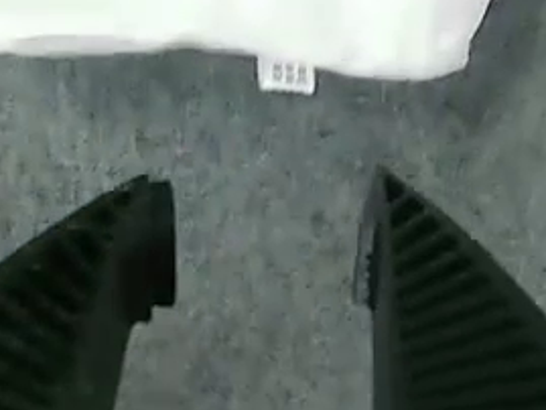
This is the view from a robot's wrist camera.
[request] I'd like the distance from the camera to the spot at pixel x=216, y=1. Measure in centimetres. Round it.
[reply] Roughly 22 cm.
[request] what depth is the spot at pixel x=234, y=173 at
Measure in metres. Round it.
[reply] Roughly 0.29 m.
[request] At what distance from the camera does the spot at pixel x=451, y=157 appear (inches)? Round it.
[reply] Roughly 12 in.
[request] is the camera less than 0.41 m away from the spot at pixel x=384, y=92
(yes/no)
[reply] Yes.
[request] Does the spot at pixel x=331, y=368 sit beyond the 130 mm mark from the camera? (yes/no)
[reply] Yes.
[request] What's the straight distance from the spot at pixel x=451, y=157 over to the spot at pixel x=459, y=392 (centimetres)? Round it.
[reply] Roughly 21 cm.
